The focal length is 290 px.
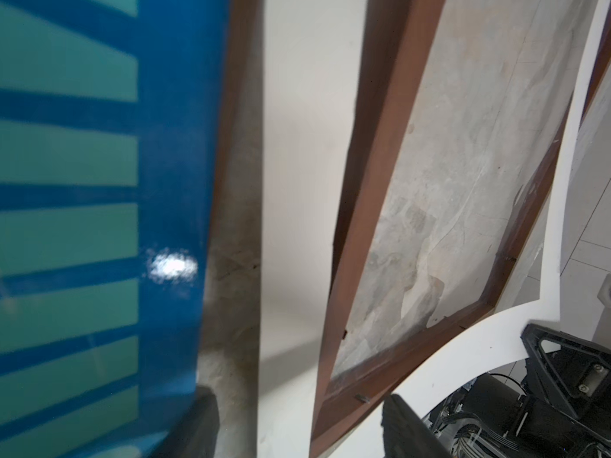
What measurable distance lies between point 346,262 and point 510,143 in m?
0.19

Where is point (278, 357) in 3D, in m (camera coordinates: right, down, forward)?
(-0.009, 0.042, 0.098)

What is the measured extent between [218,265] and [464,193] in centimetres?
16.9

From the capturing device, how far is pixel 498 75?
15.9 cm

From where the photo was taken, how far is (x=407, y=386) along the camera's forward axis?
192mm

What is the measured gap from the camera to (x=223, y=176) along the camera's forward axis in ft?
0.22

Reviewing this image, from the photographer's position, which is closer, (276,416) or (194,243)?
(194,243)

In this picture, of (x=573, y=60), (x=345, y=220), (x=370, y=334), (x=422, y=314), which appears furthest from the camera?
(x=573, y=60)

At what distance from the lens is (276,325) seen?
9.3 cm

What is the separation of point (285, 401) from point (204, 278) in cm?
6.2

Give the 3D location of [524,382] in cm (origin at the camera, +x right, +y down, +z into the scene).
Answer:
(28.6, 18.8, 37.2)

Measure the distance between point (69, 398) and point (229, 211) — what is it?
0.05 m

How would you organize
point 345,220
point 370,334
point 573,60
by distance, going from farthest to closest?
point 573,60 > point 370,334 > point 345,220

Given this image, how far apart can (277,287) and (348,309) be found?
3.9cm

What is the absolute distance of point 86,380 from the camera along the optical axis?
0.06 meters

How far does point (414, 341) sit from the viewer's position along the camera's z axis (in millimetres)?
219

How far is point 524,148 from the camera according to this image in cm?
24.3

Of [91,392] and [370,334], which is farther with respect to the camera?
[370,334]

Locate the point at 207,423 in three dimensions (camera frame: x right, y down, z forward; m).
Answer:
(-0.027, 0.051, 0.078)

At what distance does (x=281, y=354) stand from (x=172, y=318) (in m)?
0.04

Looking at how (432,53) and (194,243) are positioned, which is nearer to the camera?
(194,243)

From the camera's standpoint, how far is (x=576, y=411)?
255 millimetres

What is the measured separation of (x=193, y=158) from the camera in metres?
0.06
